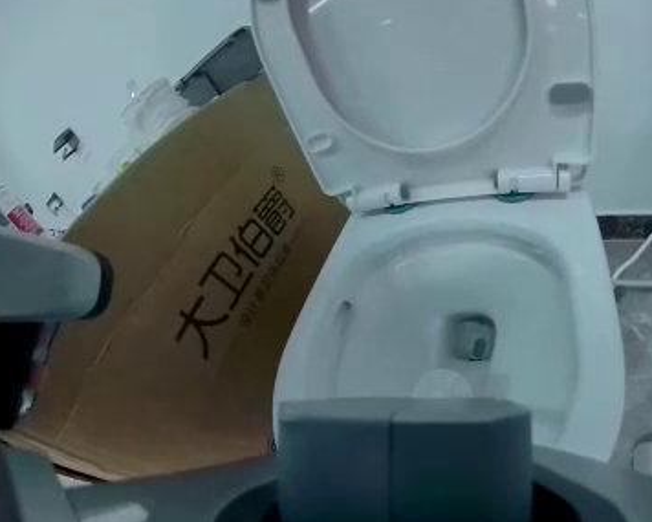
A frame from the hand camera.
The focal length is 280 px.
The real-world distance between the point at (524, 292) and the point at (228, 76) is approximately 66cm.
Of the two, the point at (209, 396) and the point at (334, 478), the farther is the point at (209, 396).
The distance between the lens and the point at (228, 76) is 53cm.
